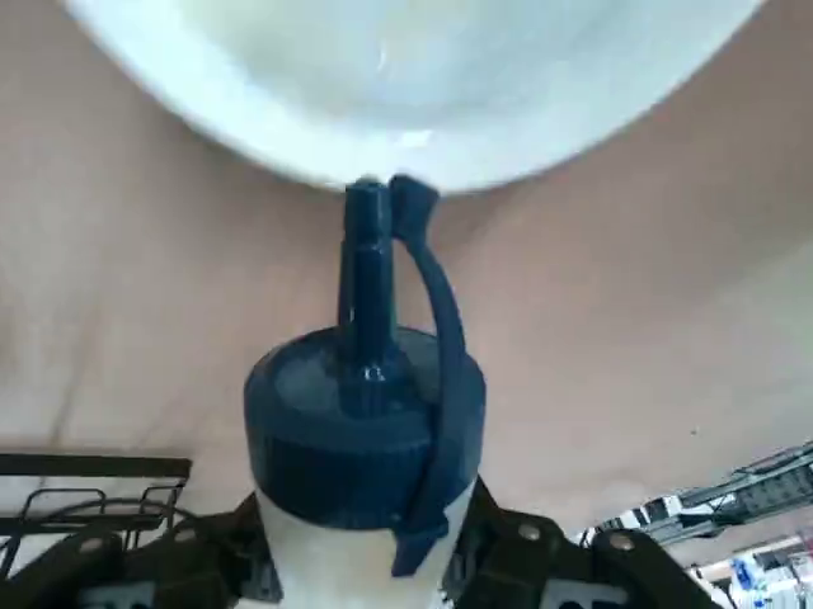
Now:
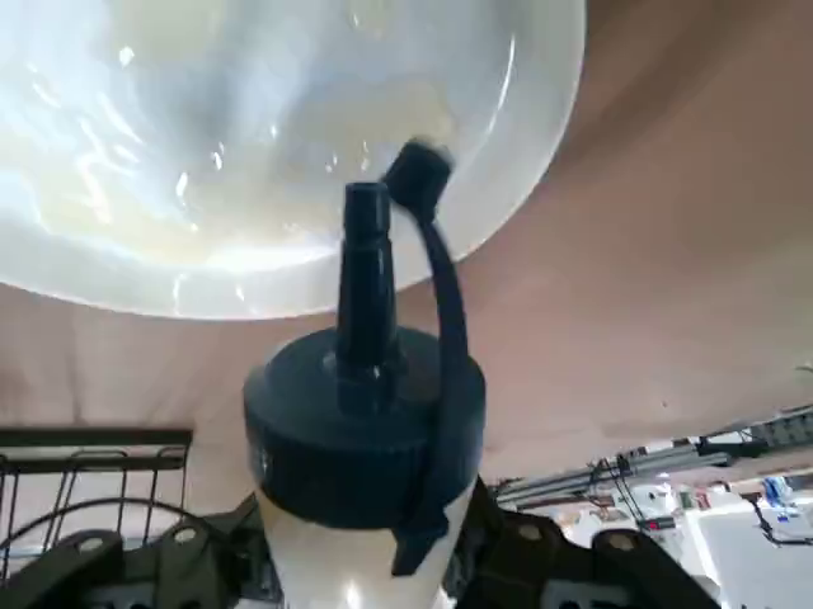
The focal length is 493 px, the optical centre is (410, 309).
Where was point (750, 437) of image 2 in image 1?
[729, 504]
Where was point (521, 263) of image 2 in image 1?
[648, 182]
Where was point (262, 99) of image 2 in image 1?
out of view
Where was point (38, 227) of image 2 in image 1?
[182, 5]
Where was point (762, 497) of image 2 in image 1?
[734, 582]
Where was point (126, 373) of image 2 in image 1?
[153, 344]
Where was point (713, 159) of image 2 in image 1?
out of view
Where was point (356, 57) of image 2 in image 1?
out of view
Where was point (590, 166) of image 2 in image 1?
[769, 28]
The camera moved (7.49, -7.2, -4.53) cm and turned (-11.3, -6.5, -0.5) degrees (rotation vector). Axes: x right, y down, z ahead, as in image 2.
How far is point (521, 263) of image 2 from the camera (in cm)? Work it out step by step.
In image 1: (648, 182)
Lens distortion: small
With the camera's turn undone = (648, 182) rotated by (11.3, 6.5, 0.5) degrees = (746, 61)
Parallax in x = 746 − 521 = 225 px
Pixels from centre = 746 − 410 = 336 px
Depth = (focal length × move right − pixels from centre × move ahead) ÷ parallax = (493 × 7.49 − 336 × (-4.53)) ÷ 225 = (3692.57 − (-1522.08)) ÷ 225 = 5214.65 ÷ 225 = 23.2 cm
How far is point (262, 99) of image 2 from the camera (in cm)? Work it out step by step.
In image 1: out of view, so can't triangulate
Depth by eye ≈ 12.5 cm
